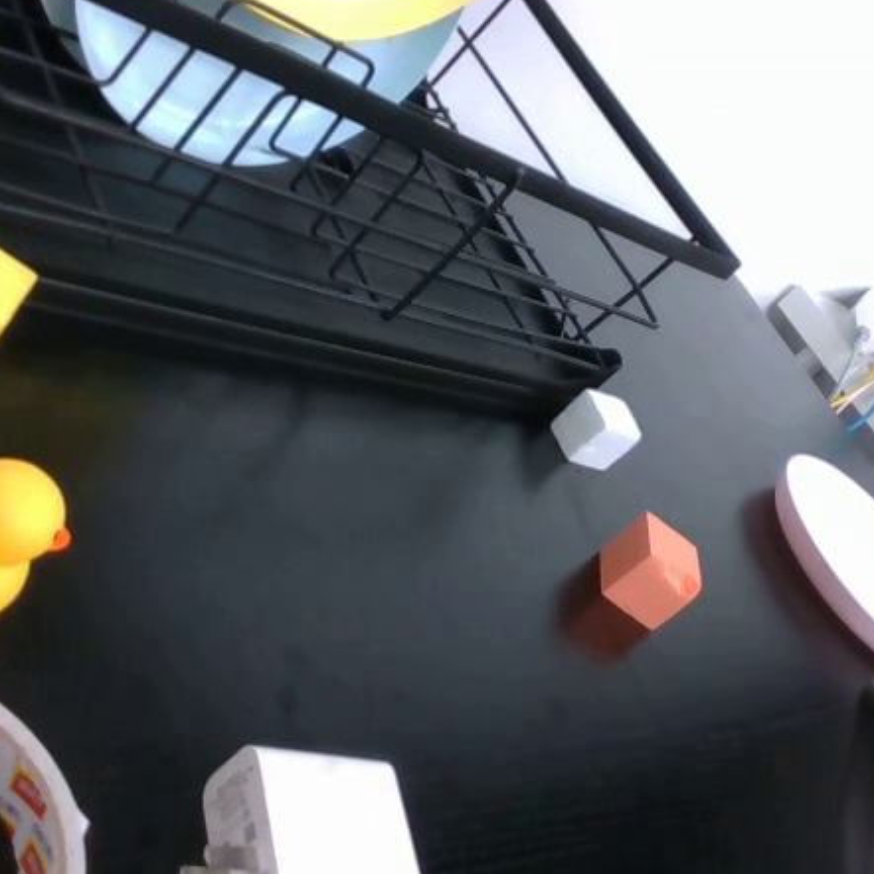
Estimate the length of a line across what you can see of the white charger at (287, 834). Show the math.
True size ≈ 5.8 cm
Edges: (208, 834), (410, 834)
Size in pixels = 410 − 208 = 202 px
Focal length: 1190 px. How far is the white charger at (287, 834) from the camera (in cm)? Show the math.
Distance = focal length × true size / size in pixels = 1190 × 5.8 / 202 = 34.2 cm
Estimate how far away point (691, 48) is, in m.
1.02
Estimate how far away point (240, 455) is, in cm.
47.1
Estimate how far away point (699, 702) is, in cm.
59.3
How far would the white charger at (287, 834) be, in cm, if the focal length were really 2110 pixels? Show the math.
Distance = focal length × true size / size in pixels = 2110 × 5.8 / 202 = 60.6 cm
